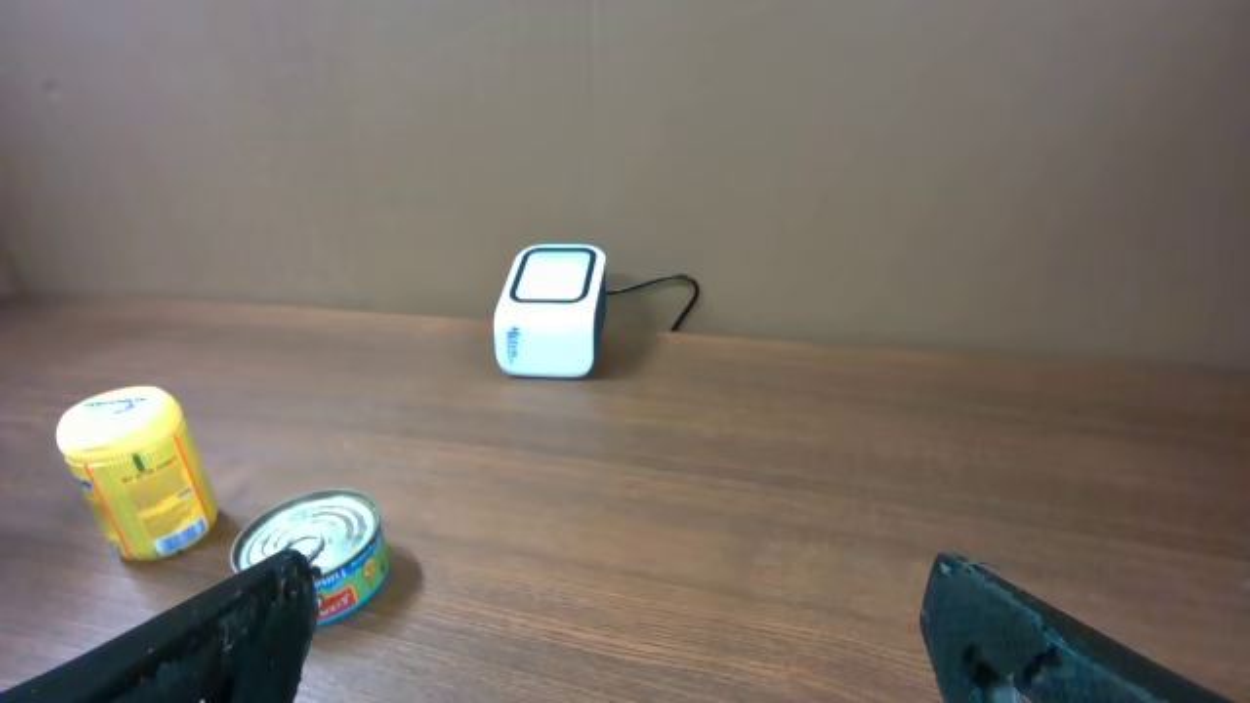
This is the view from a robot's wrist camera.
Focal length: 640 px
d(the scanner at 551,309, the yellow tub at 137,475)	0.308 meters
